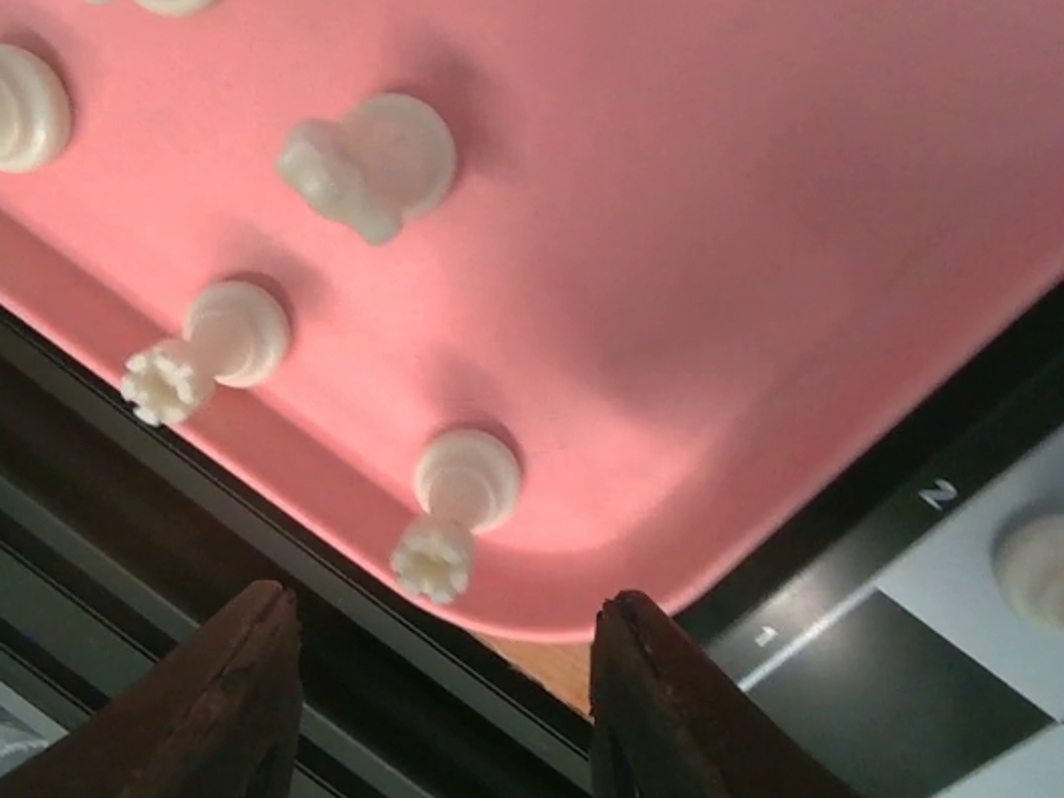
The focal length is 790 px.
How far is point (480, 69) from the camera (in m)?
0.108
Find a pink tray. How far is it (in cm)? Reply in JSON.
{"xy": [768, 109], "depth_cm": 10.1}
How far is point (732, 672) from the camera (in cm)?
11.8
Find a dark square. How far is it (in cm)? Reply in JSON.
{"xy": [879, 696], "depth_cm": 11.3}
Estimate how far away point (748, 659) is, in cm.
11.7
